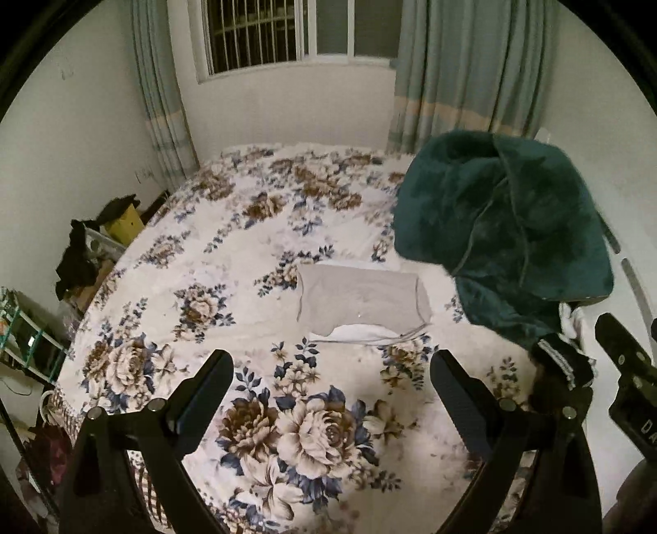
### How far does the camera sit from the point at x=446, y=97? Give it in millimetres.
1000 mm

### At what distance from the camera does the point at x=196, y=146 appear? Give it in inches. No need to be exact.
64 in

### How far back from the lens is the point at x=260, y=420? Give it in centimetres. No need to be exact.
47 cm

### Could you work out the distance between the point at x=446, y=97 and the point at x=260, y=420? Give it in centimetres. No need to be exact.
160 cm

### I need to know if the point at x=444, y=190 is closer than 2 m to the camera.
yes

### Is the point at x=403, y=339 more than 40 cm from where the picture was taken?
yes

